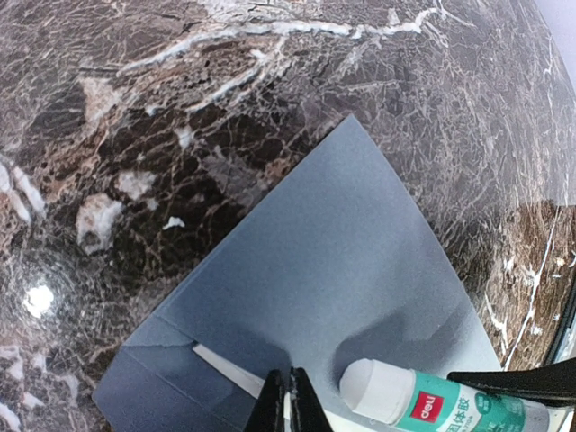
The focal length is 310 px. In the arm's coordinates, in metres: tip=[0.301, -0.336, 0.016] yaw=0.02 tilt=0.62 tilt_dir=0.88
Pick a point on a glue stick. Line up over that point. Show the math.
Glue stick: at (409, 400)
Going straight down, the gripper lands at: (282, 375)
Error right in the picture ≈ 0.034 m
Error up in the picture ≈ -0.008 m
Picture right, in the arm's axes = (cos(yaw), sin(yaw)) = (cos(0.02), sin(0.02)) = (1.000, 0.020)
Picture up, in the arm's axes = (-sin(yaw), cos(yaw)) = (-0.020, 1.000)
Move = error right · picture right + error up · picture up = 0.034 · (1.000, 0.020) + (-0.008) · (-0.020, 1.000) = (0.034, -0.007) m
Target = tip + move = (0.301, -0.336) + (0.034, -0.007) = (0.335, -0.343) m
Distance to move = √(0.034² + (-0.007)²) = 0.035 m
Lined up before moving (within 0.02 m)? 0.035 ≥ 0.02, so no
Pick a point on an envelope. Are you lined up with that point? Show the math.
Envelope: at (335, 274)
Going straight down, the gripper lands at: (282, 375)
Error right in the picture ≈ 0.020 m
Error up in the picture ≈ 0.035 m
Picture right, in the arm's axes = (cos(yaw), sin(yaw)) = (cos(0.02), sin(0.02)) = (1.000, 0.020)
Picture up, in the arm's axes = (-sin(yaw), cos(yaw)) = (-0.020, 1.000)
Move = error right · picture right + error up · picture up = 0.020 · (1.000, 0.020) + 0.035 · (-0.020, 1.000) = (0.019, 0.035) m
Target = tip + move = (0.301, -0.336) + (0.019, 0.035) = (0.320, -0.301) m
Distance to move = √(0.019² + 0.035²) = 0.040 m
Lined up (within 0.02 m)? 0.040 ≥ 0.02, so no
